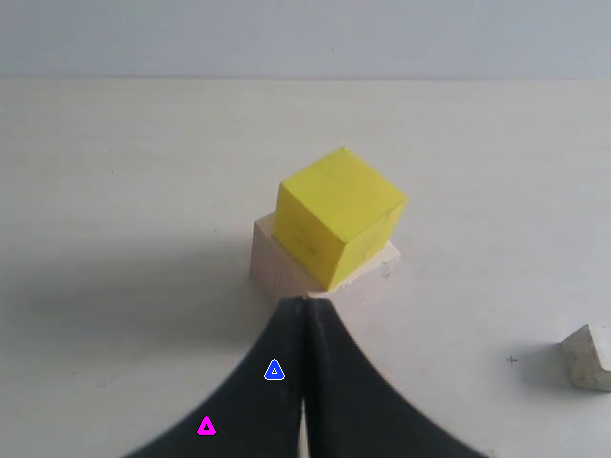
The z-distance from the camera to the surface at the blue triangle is 82mm.
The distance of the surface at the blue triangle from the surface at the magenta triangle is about 19mm.
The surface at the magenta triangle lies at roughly 65mm from the camera.
